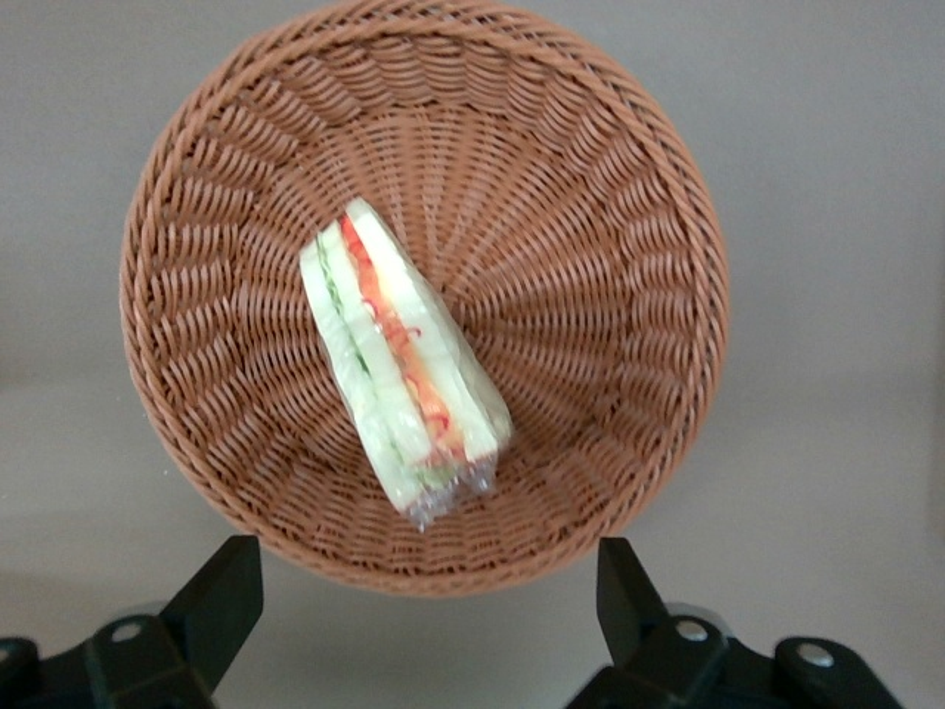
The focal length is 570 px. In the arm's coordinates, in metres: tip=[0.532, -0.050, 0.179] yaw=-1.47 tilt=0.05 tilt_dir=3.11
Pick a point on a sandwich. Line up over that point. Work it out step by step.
Sandwich: pixel (399, 362)
Spot straight below the gripper: (444, 469)
Gap right in the image ≈ -0.020 m
Gap up in the image ≈ 0.035 m
Image right, in the arm's axes = (cos(yaw), sin(yaw)) = (cos(-1.47), sin(-1.47)) = (0.101, -0.995)
Image up, in the arm's axes = (-sin(yaw), cos(yaw)) = (0.995, 0.101)
Move = gap right · image right + gap up · image up = -0.020 · (0.101, -0.995) + 0.035 · (0.995, 0.101) = (0.033, 0.023) m
Goal = tip + move = (0.532, -0.050) + (0.033, 0.023) = (0.565, -0.027) m
Length of the move = √(0.033² + 0.023²) = 0.040 m
Lined up already (within 0.02 m)? 0.040 ≥ 0.02, so no
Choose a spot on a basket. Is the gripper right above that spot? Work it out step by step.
Basket: pixel (622, 266)
Spot straight below the gripper: (444, 469)
Gap right in the image ≈ 0.092 m
Gap up in the image ≈ 0.069 m
Image right, in the arm's axes = (cos(yaw), sin(yaw)) = (cos(-1.47), sin(-1.47)) = (0.101, -0.995)
Image up, in the arm's axes = (-sin(yaw), cos(yaw)) = (0.995, 0.101)
Move = gap right · image right + gap up · image up = 0.092 · (0.101, -0.995) + 0.069 · (0.995, 0.101) = (0.078, -0.085) m
Goal = tip + move = (0.532, -0.050) + (0.078, -0.085) = (0.610, -0.135) m
Length of the move = √(0.078² + (-0.085)²) = 0.115 m
Lined up (within 0.02 m)? 0.115 ≥ 0.02, so no
